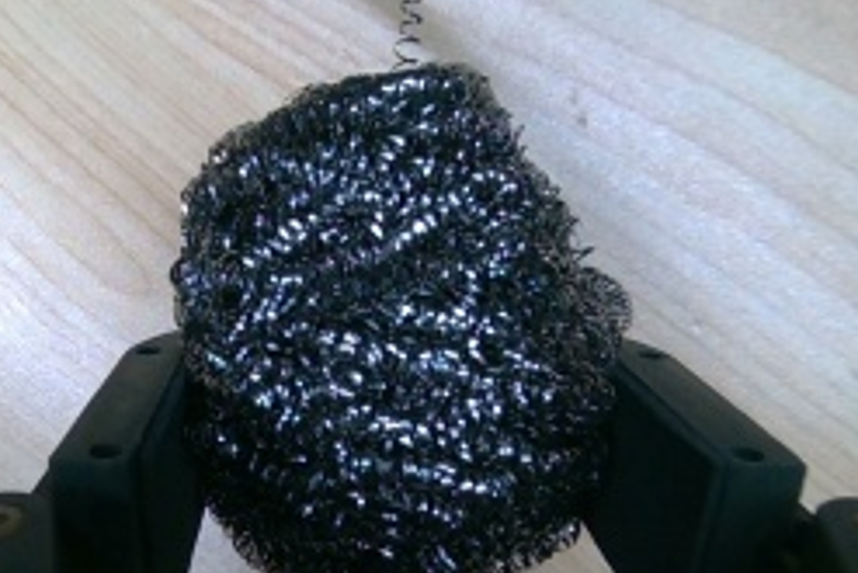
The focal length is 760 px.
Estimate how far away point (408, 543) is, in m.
0.071
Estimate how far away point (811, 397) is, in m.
0.150
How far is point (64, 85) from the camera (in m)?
0.153
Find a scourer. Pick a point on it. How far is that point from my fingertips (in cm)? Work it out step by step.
Where the fingertips would meet: pixel (388, 404), depth: about 11.2 cm
Scourer: pixel (404, 324), depth: about 7.1 cm
Forward = object depth - fingertip depth = 7.1 - 11.2 = -4.1 cm
Right of the fingertips: about -0.2 cm
Down from the fingertips: about -1.0 cm
Straight-line distance = sqrt(forward^2 + right^2 + down^2) = sqrt((-4.1)^2 + (-0.2)^2 + (-1.0)^2) = 4.2 cm
